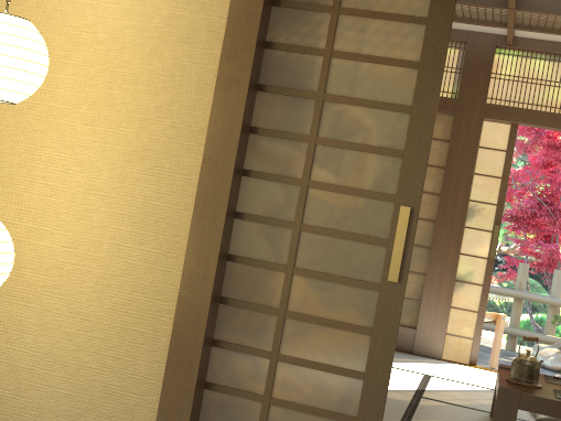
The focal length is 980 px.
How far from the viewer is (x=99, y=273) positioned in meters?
4.07

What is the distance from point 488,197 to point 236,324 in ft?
17.9

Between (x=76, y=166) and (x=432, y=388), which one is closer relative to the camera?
(x=76, y=166)

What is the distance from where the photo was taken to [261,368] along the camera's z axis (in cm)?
404

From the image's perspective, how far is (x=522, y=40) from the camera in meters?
8.84

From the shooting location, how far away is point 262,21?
392 cm

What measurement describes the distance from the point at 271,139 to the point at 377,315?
84 cm

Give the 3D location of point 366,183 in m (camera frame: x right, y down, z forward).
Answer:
(0.35, -0.11, 3.96)

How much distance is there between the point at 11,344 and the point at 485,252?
5.79 meters

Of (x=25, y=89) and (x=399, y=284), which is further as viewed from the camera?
(x=399, y=284)

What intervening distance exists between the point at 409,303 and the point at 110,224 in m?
5.45

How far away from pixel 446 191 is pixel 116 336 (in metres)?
5.42

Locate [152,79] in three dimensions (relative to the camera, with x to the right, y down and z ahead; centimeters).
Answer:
(-53, -54, 403)

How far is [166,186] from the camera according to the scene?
4.01 m

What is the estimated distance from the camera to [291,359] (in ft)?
13.2

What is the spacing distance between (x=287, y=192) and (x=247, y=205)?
0.18 metres

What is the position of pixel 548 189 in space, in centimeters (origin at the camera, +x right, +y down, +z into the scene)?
(321, -26, 1192)

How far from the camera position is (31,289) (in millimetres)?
4134

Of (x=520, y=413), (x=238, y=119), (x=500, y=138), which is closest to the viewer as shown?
(x=238, y=119)

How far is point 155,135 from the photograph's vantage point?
4025mm

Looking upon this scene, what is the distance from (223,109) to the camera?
3911mm

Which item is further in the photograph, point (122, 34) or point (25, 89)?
point (122, 34)

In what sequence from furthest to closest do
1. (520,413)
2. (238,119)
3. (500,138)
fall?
(500,138) → (520,413) → (238,119)
